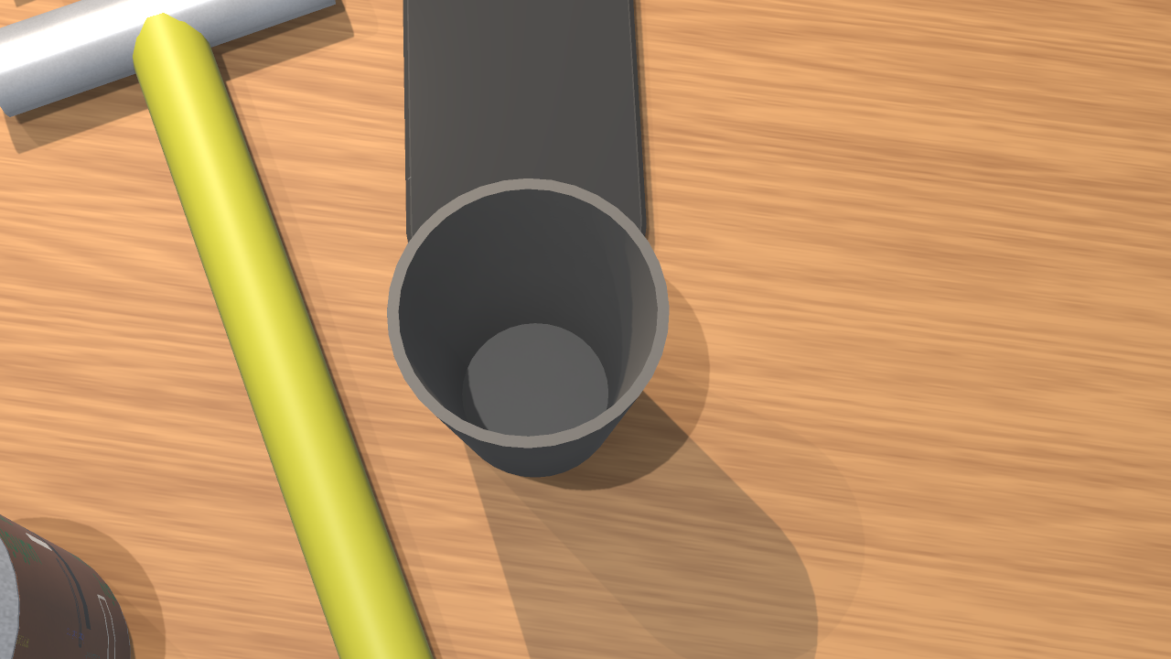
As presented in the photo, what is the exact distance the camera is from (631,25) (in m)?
0.539

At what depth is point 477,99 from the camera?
1.740ft

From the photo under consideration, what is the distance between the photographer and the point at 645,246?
430 mm

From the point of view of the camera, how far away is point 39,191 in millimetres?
529

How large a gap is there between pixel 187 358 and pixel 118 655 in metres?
0.095

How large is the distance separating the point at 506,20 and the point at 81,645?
0.774 ft

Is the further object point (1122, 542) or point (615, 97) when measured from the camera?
point (615, 97)

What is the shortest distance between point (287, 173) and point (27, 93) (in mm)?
84

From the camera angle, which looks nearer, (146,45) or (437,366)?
(437,366)

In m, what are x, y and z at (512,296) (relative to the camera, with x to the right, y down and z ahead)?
(-0.022, -0.010, 0.493)

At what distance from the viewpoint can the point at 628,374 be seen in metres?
0.467

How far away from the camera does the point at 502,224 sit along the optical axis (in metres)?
0.451

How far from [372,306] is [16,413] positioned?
113 mm

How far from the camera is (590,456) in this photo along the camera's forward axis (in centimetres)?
50.1

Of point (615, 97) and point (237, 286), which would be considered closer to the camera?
point (237, 286)

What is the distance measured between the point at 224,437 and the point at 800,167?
20.1cm

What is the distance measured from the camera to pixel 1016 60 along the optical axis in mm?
545

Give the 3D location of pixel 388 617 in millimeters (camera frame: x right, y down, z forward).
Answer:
(-56, 81, 467)

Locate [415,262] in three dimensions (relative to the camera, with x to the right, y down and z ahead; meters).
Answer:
(-0.044, -0.018, 0.432)

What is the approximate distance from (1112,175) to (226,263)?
0.924 feet

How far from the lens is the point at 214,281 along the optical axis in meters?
0.499
